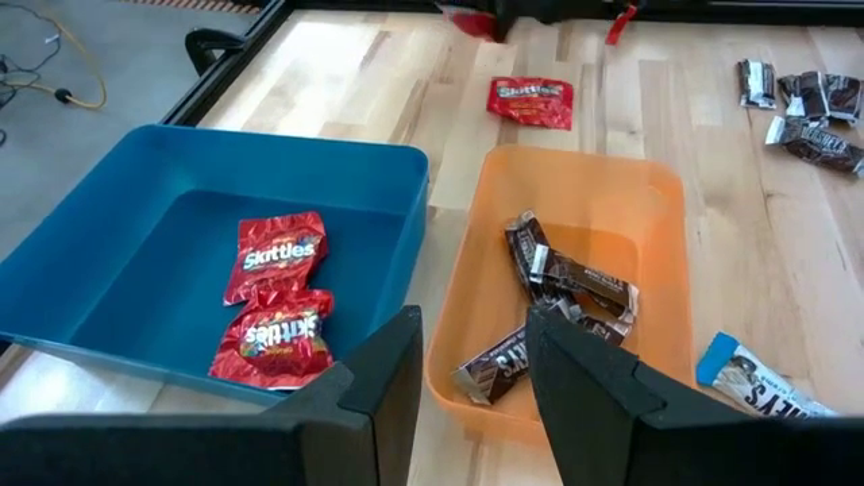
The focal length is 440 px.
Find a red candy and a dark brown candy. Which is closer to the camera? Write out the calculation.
Red candy: at (532, 100), depth ≈ 43.1 cm
Dark brown candy: at (807, 142), depth ≈ 35.8 cm
Depths: 35.8 < 43.1
Closer: dark brown candy
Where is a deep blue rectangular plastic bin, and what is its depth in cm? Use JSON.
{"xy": [115, 274], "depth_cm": 34.4}
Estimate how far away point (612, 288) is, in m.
0.288
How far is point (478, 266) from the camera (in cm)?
31.7
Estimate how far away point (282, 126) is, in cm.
44.9
